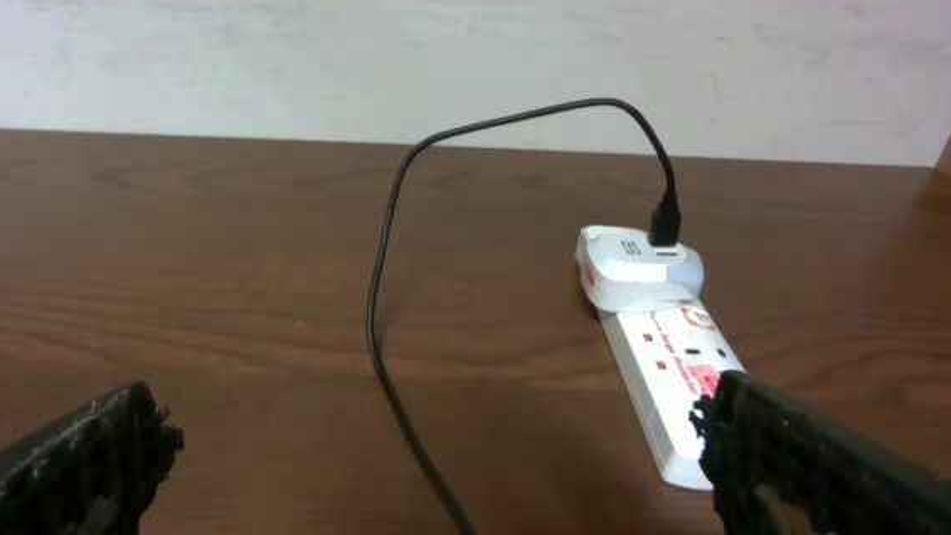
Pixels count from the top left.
> The white adapter at x=642, y=280 on the left side of the tool? (Y/N)
N.
> How far does the white adapter at x=642, y=280 lie from the point of view of this shot (inches)?
Around 12.8 inches.
